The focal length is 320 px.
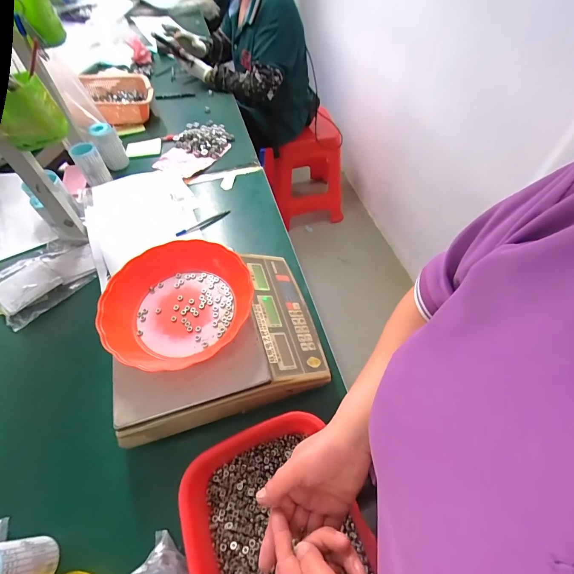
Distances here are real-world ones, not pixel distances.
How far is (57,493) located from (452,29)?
2.499 feet

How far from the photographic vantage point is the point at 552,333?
0.171m

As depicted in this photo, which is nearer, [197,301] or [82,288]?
[197,301]

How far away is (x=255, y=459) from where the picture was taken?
45.0 cm

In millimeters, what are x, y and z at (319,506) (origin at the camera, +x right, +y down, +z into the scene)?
(33, 223, 322)

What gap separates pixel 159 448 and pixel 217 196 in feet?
1.910

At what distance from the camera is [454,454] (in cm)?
18.9

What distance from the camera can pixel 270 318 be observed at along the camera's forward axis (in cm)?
52.0

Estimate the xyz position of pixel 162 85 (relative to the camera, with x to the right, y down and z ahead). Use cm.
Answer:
(-51.6, -83.6, 130.9)

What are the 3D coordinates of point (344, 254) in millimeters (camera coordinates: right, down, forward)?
(283, -161, 1560)

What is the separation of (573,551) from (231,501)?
0.397m

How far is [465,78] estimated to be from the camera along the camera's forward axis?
18.92 inches

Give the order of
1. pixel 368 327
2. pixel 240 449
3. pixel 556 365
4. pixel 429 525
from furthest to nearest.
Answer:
pixel 368 327 → pixel 240 449 → pixel 429 525 → pixel 556 365

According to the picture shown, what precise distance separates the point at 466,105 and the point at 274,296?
48.7 cm

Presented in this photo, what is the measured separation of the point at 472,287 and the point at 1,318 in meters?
0.794

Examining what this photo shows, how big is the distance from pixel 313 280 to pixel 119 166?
911mm

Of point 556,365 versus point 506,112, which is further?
point 506,112

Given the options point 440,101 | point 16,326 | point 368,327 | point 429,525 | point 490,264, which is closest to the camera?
point 429,525

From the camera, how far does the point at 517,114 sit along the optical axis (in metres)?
0.626

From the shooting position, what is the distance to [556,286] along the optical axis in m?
0.177

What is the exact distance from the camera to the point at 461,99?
54.6 centimetres

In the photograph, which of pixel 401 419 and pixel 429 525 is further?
pixel 401 419

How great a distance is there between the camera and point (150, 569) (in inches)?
14.30
